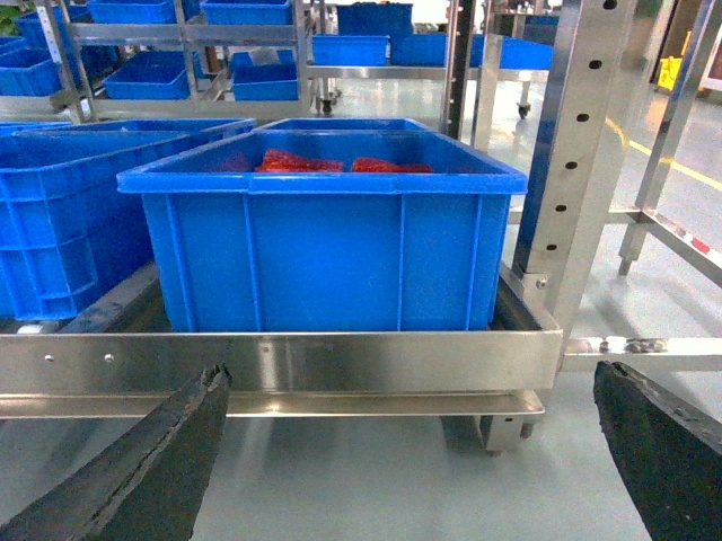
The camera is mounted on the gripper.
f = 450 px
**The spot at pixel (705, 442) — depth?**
about 7.5 centimetres

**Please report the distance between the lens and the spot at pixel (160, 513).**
about 7.4 centimetres

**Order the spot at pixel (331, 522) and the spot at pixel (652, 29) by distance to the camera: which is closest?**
the spot at pixel (652, 29)

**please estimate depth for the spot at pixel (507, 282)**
about 54.7 centimetres

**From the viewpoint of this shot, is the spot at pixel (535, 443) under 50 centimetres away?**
nope

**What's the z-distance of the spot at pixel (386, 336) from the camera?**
about 43.1 centimetres

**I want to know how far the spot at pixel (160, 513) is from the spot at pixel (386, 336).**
about 36.2 centimetres

